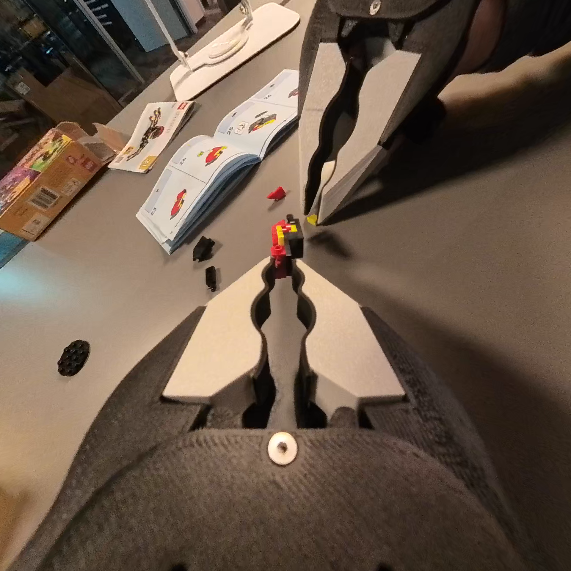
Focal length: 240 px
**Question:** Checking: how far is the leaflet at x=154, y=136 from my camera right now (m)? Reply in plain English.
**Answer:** Roughly 0.359 m.

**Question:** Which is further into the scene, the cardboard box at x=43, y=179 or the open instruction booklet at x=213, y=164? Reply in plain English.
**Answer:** The cardboard box, I'd say.

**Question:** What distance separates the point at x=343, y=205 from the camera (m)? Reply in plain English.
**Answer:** About 0.189 m.

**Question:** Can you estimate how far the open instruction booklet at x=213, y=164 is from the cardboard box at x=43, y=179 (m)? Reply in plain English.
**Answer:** Best guess: 0.288 m.

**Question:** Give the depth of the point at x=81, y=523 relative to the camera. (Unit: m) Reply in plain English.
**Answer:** 0.041 m, roughly.

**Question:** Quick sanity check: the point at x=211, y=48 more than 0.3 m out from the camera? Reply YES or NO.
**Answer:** YES.

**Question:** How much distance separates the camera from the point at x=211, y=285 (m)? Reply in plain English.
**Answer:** That's 0.195 m.

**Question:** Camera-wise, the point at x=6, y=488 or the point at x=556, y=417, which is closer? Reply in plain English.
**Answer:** the point at x=556, y=417

